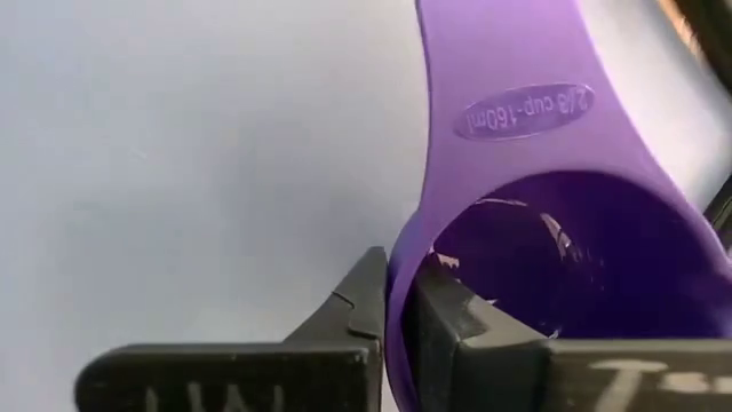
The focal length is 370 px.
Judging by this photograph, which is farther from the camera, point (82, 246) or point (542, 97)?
point (82, 246)

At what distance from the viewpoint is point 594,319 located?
4.32 inches

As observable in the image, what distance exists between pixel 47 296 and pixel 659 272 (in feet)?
0.538

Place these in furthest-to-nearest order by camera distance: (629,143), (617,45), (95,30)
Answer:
(617,45), (95,30), (629,143)

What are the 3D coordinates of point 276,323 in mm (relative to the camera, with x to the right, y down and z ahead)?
(-30, 37, 125)

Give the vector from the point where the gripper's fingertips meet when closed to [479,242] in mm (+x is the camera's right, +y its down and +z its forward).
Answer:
(24, -9, 6)

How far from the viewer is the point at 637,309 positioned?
10.1cm

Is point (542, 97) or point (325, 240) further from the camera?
point (325, 240)

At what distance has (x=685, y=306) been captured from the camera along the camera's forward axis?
0.092 m

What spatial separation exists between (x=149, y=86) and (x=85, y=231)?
0.148 ft

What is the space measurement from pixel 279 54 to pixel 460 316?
96 millimetres

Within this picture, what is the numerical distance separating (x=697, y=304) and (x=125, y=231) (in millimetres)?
151

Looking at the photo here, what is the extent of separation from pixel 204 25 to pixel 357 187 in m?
0.068

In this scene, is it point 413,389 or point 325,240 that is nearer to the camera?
point 413,389

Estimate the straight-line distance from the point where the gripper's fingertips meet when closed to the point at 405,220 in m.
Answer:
0.032

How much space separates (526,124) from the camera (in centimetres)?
8.3

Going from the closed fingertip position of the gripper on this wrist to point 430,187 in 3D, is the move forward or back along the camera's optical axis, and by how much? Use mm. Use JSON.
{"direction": "back", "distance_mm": 27}

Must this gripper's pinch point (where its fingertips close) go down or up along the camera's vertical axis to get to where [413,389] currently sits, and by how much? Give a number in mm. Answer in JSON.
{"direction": "down", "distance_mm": 23}

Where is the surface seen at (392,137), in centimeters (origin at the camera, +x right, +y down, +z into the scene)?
(1.0, -2.6, 13.4)

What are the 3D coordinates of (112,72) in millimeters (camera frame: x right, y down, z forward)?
(-71, -39, 105)

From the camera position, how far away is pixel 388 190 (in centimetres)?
13.5

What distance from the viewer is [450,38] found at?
85 millimetres

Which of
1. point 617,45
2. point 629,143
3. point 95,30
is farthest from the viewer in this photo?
point 617,45

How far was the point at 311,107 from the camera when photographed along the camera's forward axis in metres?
0.124

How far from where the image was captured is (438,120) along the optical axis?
0.083 metres

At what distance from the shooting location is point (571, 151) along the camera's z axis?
0.082 metres

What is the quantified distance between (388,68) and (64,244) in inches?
4.42
